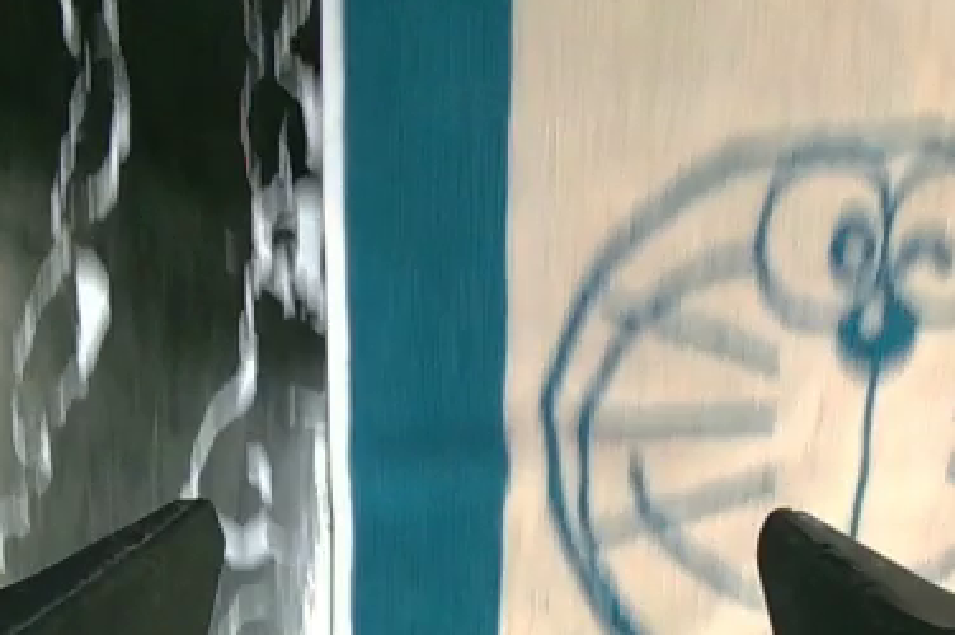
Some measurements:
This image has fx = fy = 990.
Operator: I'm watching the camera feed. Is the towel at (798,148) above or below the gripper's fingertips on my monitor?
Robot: above
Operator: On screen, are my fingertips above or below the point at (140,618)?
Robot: above
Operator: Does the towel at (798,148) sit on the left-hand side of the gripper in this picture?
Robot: no
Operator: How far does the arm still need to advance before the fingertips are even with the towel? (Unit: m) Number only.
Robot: 0.177
